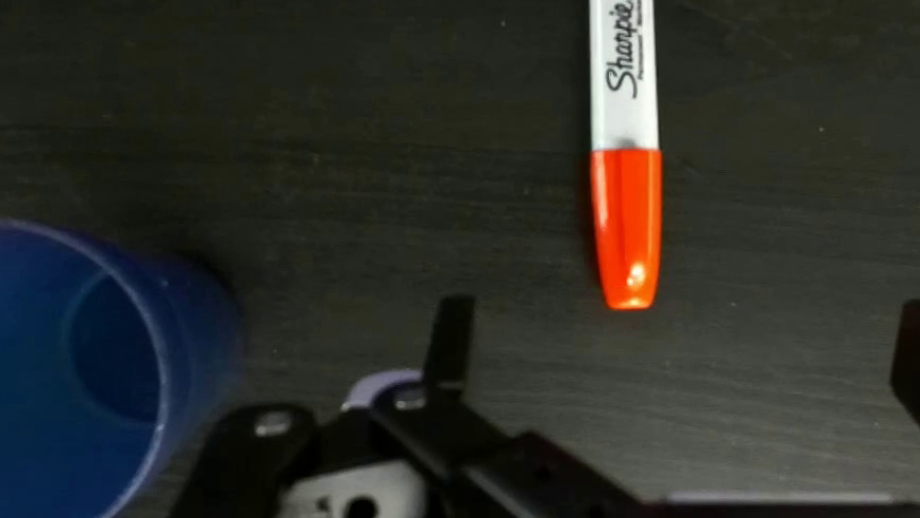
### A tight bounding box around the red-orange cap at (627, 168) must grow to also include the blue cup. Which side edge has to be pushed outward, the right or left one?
Left.

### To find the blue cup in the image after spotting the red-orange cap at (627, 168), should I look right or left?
Left.

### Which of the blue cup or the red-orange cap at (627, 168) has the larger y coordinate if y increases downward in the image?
The blue cup.

